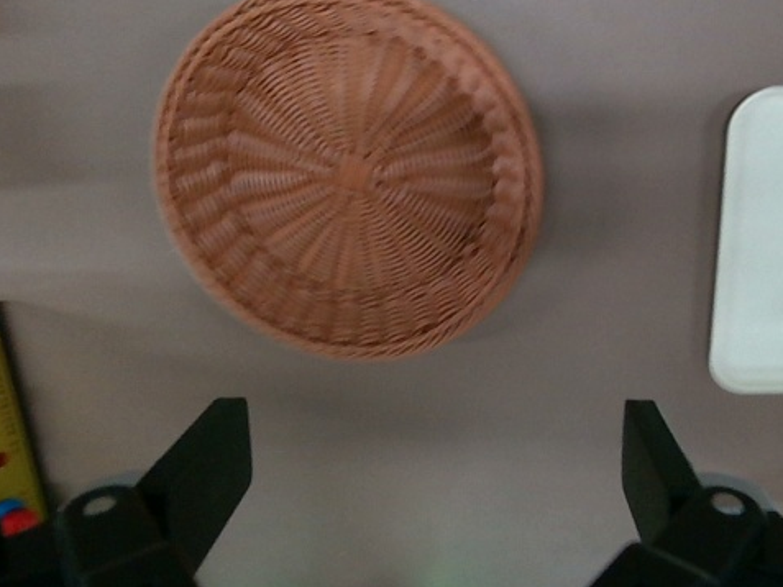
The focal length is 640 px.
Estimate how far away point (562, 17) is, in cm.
47.9
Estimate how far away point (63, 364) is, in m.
0.598
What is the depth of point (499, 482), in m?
0.610
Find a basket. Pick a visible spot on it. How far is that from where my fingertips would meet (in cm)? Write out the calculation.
Where the fingertips would meet: at (441, 409), depth ≈ 16.3 cm
Basket: at (350, 168), depth ≈ 51.1 cm
Ahead = object depth − fingertip depth = 51.1 − 16.3 = 34.8 cm
Right of the fingertips ≈ -9.9 cm
Down from the fingertips ≈ -8.2 cm
Distance = √(ahead² + right² + down²) = √(34.8² + (-9.9)² + (-8.2)²) = 37.1 cm
